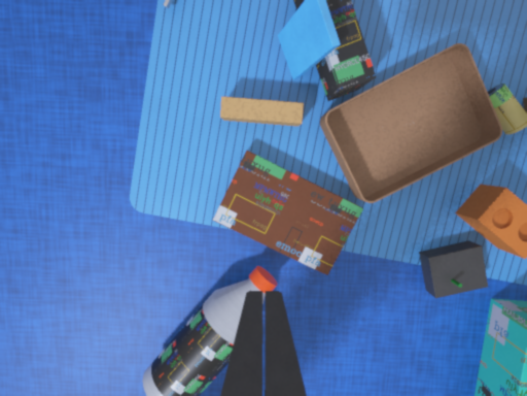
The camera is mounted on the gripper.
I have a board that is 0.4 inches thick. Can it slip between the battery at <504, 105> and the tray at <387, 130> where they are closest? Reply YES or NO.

NO

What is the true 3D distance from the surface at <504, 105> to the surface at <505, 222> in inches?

4.9

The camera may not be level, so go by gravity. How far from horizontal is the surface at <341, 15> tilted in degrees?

0

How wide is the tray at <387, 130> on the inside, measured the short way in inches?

4.1

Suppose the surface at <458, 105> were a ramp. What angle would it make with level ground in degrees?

0

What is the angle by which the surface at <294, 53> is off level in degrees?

70

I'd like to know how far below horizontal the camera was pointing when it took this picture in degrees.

83

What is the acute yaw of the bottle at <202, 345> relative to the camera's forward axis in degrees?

42

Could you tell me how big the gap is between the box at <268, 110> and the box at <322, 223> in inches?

1.2

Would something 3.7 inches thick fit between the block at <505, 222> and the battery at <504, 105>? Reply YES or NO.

NO

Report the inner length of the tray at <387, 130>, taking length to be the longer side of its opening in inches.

6.2

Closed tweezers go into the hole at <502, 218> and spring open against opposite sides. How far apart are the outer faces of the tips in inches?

0.9

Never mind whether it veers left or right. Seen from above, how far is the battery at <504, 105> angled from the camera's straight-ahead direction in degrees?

39

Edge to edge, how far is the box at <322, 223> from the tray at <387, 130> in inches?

0.3

